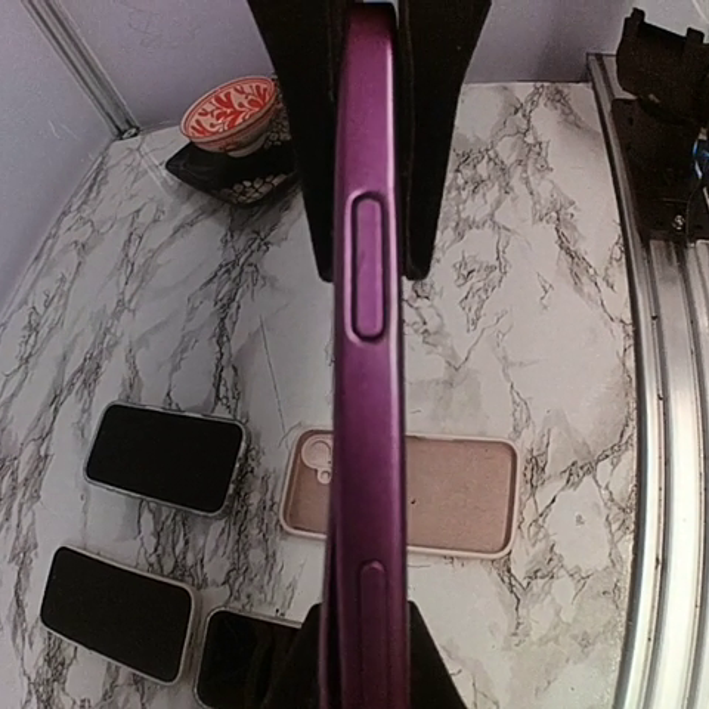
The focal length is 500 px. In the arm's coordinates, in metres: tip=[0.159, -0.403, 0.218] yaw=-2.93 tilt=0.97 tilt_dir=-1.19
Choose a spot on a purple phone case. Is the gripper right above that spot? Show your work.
Purple phone case: pixel (364, 665)
Where the gripper would land: (449, 621)
Error right in the image: about 0.012 m (measured in the arm's xy plane; from this camera angle, the point appears left of the landing spot)
Error up in the image: about -0.005 m
Image right, in the arm's axes = (cos(yaw), sin(yaw)) = (cos(-2.93), sin(-2.93)) = (-0.978, -0.210)
Image up, in the arm's axes = (-sin(yaw), cos(yaw)) = (0.210, -0.978)
Move = error right * image right + error up * image up = 0.012 * (-0.978, -0.210) + (-0.005) * (0.210, -0.978) = (-0.013, 0.002) m
New position = tip + move = (0.159, -0.403) + (-0.013, 0.002) = (0.146, -0.401) m
Length of the move = sqrt((-0.013)^2 + 0.002^2) = 0.013 m
Lined up (within 0.02 m)? 0.013 < 0.02, so yes
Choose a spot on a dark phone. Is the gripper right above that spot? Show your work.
Dark phone: pixel (130, 616)
Where the gripper would land: (449, 621)
Error right in the image: about -0.223 m
Error up in the image: about -0.005 m
Image right, in the arm's axes = (cos(yaw), sin(yaw)) = (cos(-2.93), sin(-2.93)) = (-0.978, -0.210)
Image up, in the arm's axes = (-sin(yaw), cos(yaw)) = (0.210, -0.978)
Move = error right * image right + error up * image up = -0.223 * (-0.978, -0.210) + (-0.005) * (0.210, -0.978) = (0.217, 0.052) m
New position = tip + move = (0.159, -0.403) + (0.217, 0.052) = (0.376, -0.351) m
Length of the move = sqrt(0.217^2 + 0.052^2) = 0.223 m
Lined up (within 0.02 m)? 0.223 >= 0.02, so no
